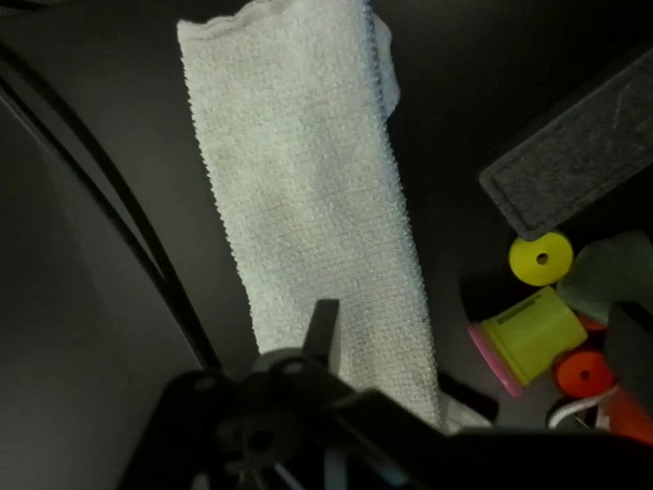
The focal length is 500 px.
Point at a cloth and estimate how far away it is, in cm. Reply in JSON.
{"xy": [310, 177], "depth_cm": 27.2}
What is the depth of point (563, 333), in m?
0.287
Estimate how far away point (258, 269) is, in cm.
29.5
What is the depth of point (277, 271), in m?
0.293
